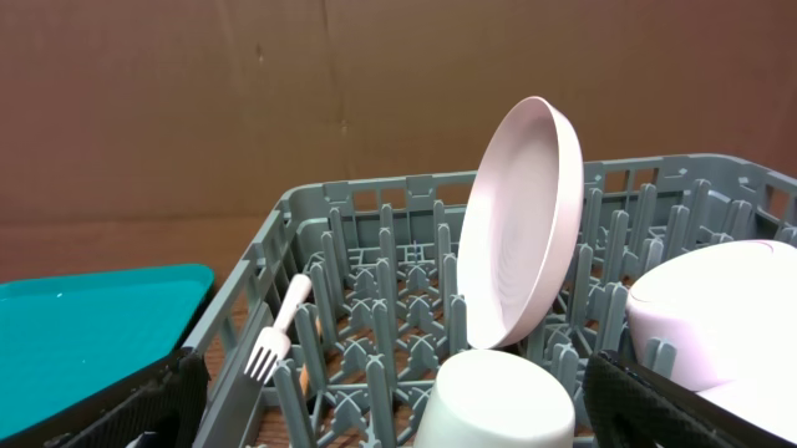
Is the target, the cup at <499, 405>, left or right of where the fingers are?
Right

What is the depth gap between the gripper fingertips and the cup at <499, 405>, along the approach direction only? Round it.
4 centimetres

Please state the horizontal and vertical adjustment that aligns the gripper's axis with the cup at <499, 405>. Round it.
Right 4 centimetres and down 6 centimetres

